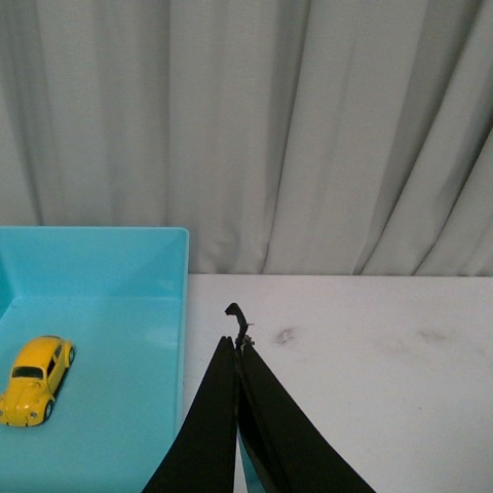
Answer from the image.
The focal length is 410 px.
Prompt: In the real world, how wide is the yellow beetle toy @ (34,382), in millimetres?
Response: approx. 46 millimetres

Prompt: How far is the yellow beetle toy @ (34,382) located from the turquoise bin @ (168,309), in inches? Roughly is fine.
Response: approx. 8 inches

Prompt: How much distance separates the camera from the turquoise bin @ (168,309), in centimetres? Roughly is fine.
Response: approx. 52 centimetres

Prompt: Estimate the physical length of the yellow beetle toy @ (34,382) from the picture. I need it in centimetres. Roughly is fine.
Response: approx. 9 centimetres

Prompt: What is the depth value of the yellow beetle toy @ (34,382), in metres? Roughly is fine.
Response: approx. 0.37 metres

